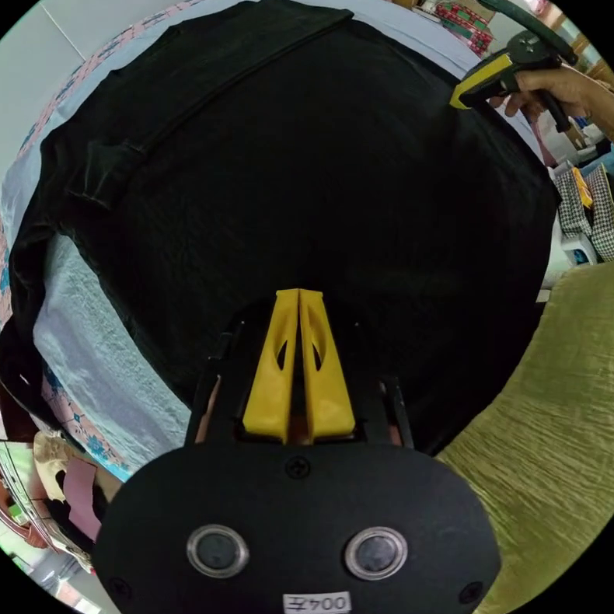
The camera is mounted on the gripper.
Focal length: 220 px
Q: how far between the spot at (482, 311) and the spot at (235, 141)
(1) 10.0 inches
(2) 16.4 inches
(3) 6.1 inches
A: (2) 16.4 inches
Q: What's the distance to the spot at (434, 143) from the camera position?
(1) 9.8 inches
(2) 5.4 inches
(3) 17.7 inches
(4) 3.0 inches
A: (1) 9.8 inches
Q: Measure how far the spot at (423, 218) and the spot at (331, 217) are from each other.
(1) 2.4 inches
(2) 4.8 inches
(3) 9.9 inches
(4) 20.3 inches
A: (2) 4.8 inches
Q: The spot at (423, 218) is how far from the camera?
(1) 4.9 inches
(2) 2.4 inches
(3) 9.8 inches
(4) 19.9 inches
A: (3) 9.8 inches
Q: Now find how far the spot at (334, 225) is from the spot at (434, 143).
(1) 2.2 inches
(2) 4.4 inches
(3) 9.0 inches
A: (3) 9.0 inches
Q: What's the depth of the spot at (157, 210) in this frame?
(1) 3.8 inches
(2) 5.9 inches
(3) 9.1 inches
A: (3) 9.1 inches
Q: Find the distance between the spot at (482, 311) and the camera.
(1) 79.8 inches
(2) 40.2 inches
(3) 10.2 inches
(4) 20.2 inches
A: (3) 10.2 inches
